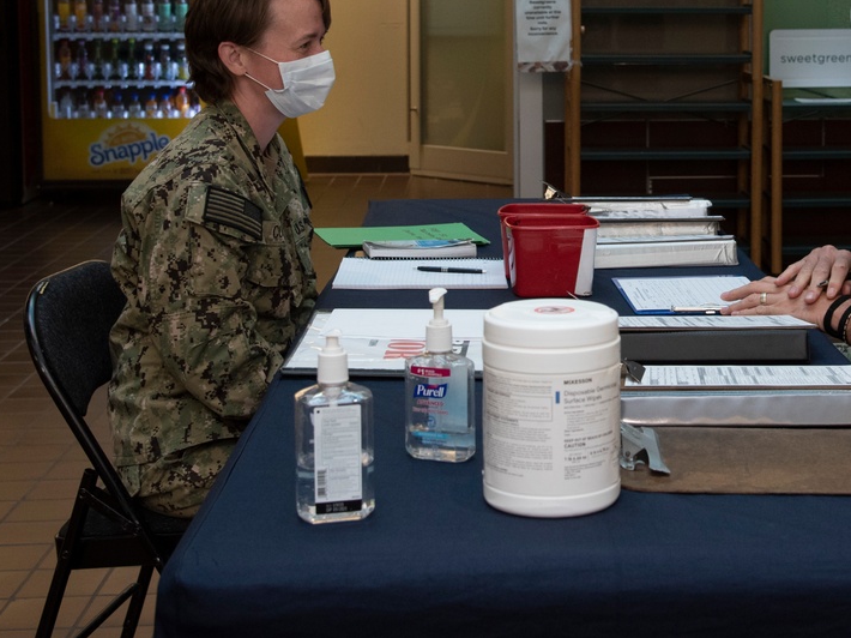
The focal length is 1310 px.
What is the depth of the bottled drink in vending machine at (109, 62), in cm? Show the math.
Endpoints: (109, 39), (107, 80)
Physical span ≈ 30.1 cm
Span in the image = √((109 − 107)² + (80 − 39)²) = 41 px
Distance = focal length × physical span ÷ span in the image = 1310 × 30.1 ÷ 41 = 961.7 cm
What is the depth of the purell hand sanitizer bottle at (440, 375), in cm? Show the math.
Endpoints: (439, 287), (439, 461)
Physical span ≈ 20.3 cm
Span in the image = 461 − 287 = 174 px
Distance = focal length × physical span ÷ span in the image = 1310 × 20.3 ÷ 174 = 152.8 cm
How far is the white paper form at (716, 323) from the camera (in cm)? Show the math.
Endpoints: (618, 323), (806, 321)
Physical span ≈ 29.4 cm
Span in the image = √((806 − 618)² + (323 − 321)²) = 188 px
Distance = focal length × physical span ÷ span in the image = 1310 × 29.4 ÷ 188 = 204.9 cm
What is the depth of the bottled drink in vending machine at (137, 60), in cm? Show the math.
Endpoints: (137, 39), (138, 80)
Physical span ≈ 30.2 cm
Span in the image = √((138 − 137)² + (80 − 39)²) = 41 px
Distance = focal length × physical span ÷ span in the image = 1310 × 30.2 ÷ 41 = 964.9 cm
